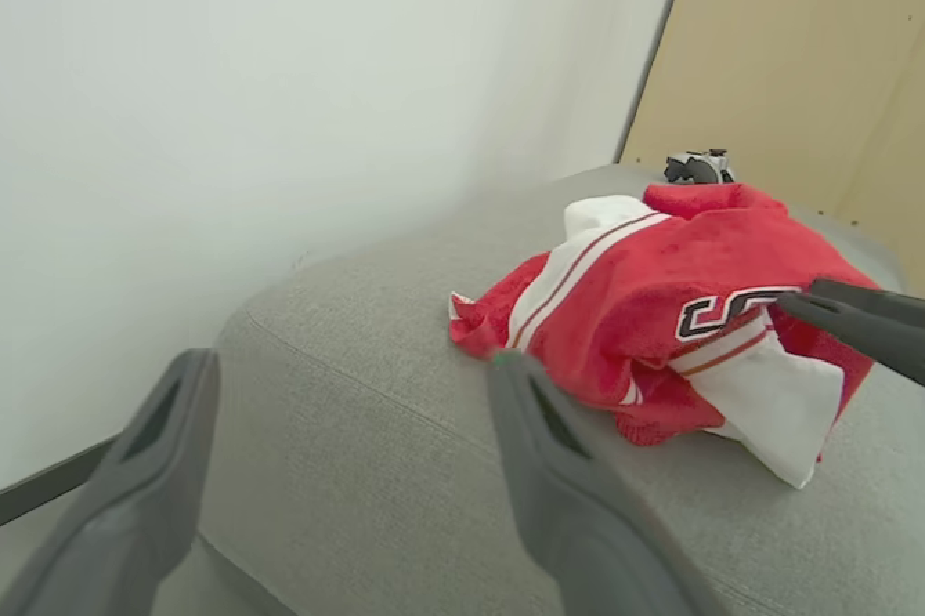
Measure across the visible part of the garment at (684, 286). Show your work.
True span ~ 17.9 cm
Endpoints: (615, 414), (740, 185)
Span in pixels = sqrt((740 - 615)**2 + (414 - 185)**2) = 261 px
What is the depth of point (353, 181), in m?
1.08
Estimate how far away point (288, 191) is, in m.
0.96
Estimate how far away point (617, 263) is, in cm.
42.7
